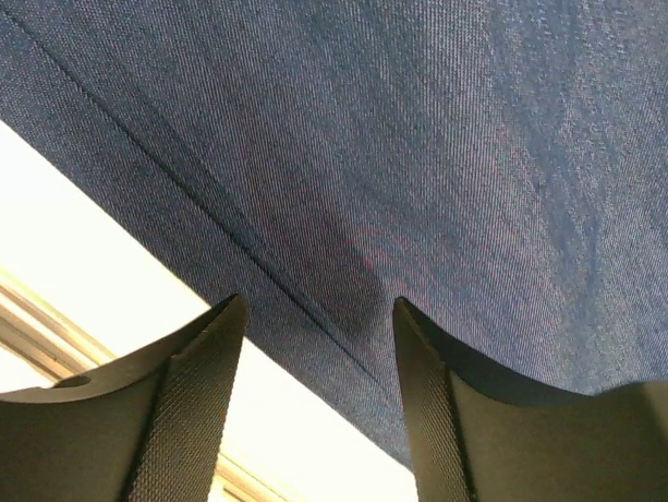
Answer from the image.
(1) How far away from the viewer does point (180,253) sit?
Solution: 0.152m
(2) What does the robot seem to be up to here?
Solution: Possibly handling or grasping some cloth.
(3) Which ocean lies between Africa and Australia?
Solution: The Indian Ocean lies between Africa and Australia.
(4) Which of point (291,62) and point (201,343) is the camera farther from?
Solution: Point (291,62)
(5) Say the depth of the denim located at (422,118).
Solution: 0.131m
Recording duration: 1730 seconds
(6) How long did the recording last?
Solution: 1730 seconds
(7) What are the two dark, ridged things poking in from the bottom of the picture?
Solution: They look like the fingers of a gripper.
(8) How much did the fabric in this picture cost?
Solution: Can't tell from the photo.
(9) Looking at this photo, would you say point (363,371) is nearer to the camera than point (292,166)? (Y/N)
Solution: N
